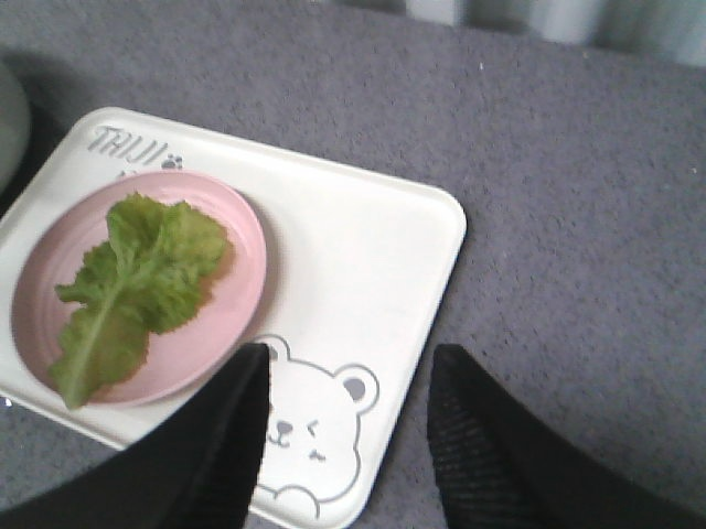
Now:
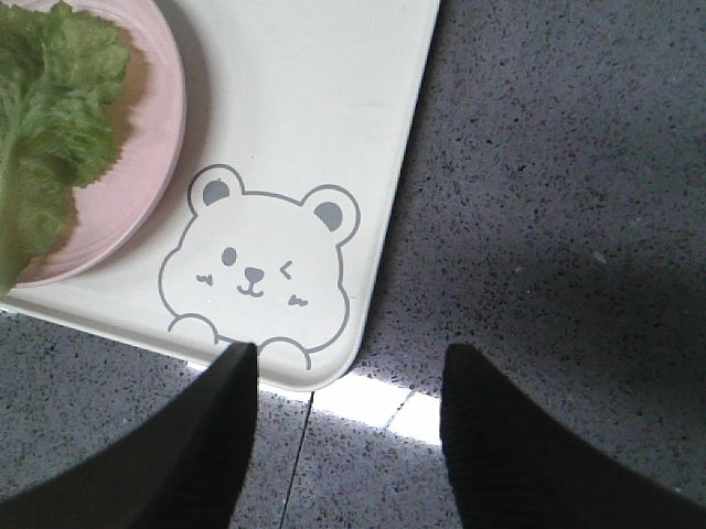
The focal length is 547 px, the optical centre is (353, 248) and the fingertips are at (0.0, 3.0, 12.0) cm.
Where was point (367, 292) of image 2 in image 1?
[378, 456]
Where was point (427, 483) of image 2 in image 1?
out of view
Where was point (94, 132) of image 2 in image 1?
[185, 295]
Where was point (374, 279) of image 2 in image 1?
[386, 446]
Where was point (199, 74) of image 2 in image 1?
[273, 267]
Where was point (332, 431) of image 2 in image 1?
out of view
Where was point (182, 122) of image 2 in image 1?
[254, 299]
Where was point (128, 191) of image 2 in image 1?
[196, 343]
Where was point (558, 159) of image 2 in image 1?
[535, 375]
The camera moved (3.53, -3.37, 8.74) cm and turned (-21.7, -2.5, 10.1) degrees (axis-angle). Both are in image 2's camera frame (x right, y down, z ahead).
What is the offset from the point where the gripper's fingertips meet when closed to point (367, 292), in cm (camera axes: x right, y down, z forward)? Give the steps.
In image 1: (378, 456)
Lens distortion: small
With the camera's turn undone = (378, 456) rotated by (21.7, 2.5, -10.1) degrees = (416, 232)
Parallax in y = 232 - 292 = -60 px
Pixels from centre = 232 - 248 = -16 px
Depth = (focal length · move down - pixels from centre · move ahead) / parallax = (547 · (-3.37) - (-16) · 8.74) / (-60) = (-1843.39 - (-139.84)) / (-60) = -1703.55 / (-60) = 28.4 cm
Right of the camera = (x - centre x) · depth / focal length = (367 - 353) · 28.4 / 547 = 0.7 cm
Down from the camera = (y - centre y) · depth / focal length = (292 - 248) · 28.4 / 547 = 2.3 cm
From the fingertips = (right, down, depth) - fingertips = (0.7, 2.3, 28.4) - (0.0, 3.0, 12.0) = (0.7, -0.7, 16.4) cm
Between the fingers? no
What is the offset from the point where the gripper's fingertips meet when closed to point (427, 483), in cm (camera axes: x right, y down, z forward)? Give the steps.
In image 1: out of view, so can't triangulate
Depth ≈ 27.9 cm
Right of the camera = (x - centre x) · depth / focal length = (427 - 353) · 27.9 / 547 = 3.8 cm
Down from the camera = (y - centre y) · depth / focal length = (483 - 248) · 27.9 / 547 = 12.0 cm
From the fingertips = (right, down, depth) - fingertips = (3.8, 12.0, 27.9) - (0.0, 3.0, 12.0) = (3.8, 9.0, 15.9) cm
Between the fingers? no
